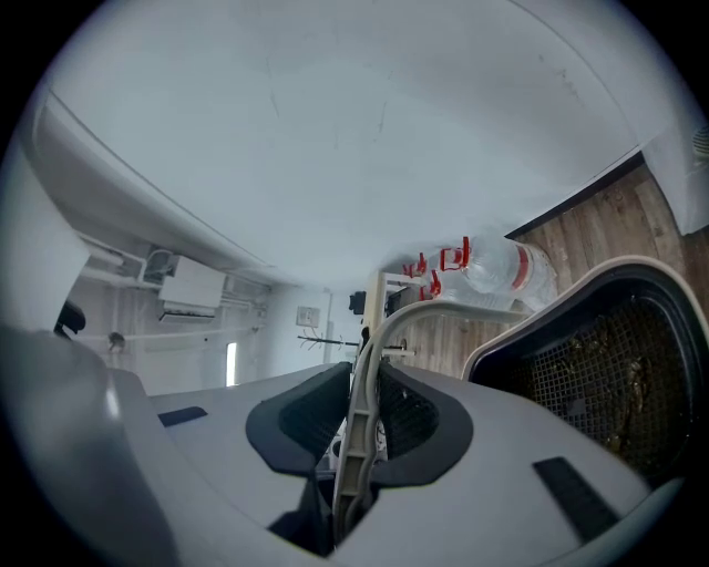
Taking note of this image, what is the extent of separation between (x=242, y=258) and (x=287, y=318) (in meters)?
1.74

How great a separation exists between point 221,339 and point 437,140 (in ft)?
10.48

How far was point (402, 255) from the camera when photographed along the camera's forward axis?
1174 mm

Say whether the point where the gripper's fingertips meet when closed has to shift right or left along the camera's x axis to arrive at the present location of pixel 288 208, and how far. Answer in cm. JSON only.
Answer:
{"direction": "left", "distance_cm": 36.2}

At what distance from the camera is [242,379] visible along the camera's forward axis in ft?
7.99

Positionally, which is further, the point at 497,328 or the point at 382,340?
the point at 497,328

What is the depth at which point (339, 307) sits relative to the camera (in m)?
3.29

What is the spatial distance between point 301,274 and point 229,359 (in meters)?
1.77

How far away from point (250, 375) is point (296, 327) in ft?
4.41

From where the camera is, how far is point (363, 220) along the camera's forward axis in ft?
2.75

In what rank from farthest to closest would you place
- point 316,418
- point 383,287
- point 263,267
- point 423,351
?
1. point 263,267
2. point 423,351
3. point 383,287
4. point 316,418

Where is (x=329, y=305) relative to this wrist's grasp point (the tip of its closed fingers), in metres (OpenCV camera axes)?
(-0.594, 0.450, 3.181)

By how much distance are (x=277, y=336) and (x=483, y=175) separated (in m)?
3.67

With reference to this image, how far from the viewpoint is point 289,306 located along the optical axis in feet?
10.58

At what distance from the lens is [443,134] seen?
13.50 inches

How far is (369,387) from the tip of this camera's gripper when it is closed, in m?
0.02

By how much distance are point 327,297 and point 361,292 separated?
732 mm

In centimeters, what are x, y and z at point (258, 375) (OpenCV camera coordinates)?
(-207.5, 197.6, 287.6)

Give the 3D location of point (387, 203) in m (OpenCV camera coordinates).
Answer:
(0.118, -0.332, 0.686)

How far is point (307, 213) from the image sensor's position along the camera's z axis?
82.2 centimetres

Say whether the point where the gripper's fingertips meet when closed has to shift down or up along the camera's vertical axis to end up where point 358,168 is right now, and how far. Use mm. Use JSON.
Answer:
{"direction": "up", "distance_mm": 442}

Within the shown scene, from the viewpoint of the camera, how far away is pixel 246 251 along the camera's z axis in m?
1.49

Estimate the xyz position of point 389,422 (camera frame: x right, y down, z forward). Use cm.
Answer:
(1.7, 8.2, 7.9)

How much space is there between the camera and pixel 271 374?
2911 millimetres

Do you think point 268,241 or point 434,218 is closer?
point 434,218

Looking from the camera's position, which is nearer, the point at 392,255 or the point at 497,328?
the point at 497,328

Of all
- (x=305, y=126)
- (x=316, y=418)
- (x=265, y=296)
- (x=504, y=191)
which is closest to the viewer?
(x=316, y=418)
